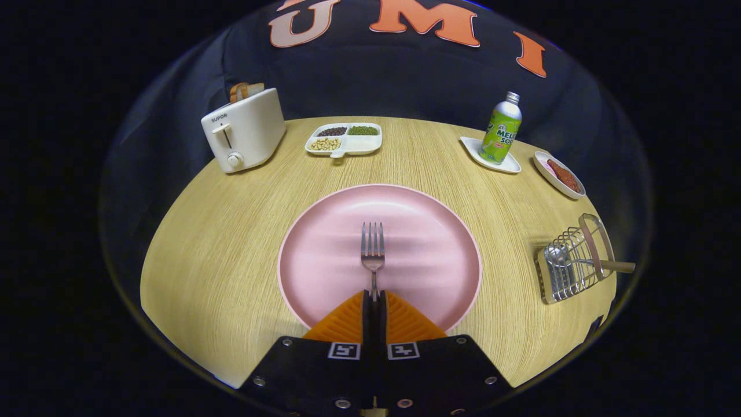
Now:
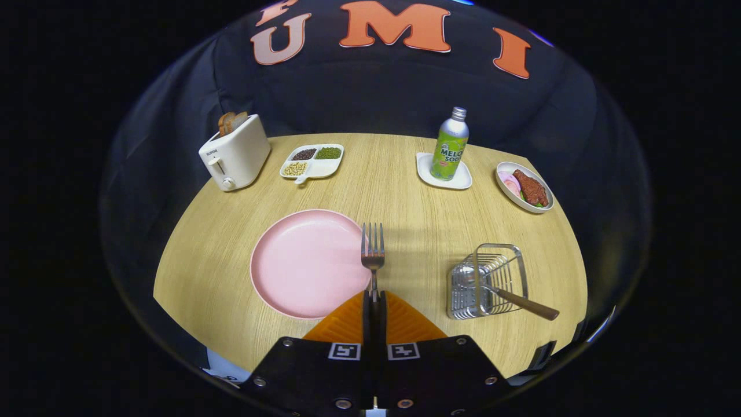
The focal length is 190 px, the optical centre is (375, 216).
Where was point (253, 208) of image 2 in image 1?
[269, 190]
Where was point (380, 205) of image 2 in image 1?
[445, 185]
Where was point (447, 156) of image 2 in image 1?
[503, 138]
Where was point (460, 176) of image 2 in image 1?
[508, 161]
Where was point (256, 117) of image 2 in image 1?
[273, 90]
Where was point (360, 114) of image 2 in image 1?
[386, 99]
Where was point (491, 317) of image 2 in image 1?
[572, 297]
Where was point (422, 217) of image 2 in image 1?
[491, 198]
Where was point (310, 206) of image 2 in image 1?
[358, 183]
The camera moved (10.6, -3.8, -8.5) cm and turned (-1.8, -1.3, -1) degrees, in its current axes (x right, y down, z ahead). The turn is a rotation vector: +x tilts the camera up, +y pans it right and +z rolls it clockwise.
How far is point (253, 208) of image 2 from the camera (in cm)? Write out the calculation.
Match in image 1: (269, 190)
Lens distortion: too large to triangulate
Depth: about 35.0 cm
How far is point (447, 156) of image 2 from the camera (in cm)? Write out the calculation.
Match in image 1: (503, 138)
Lens distortion: too large to triangulate
Depth: about 34.0 cm
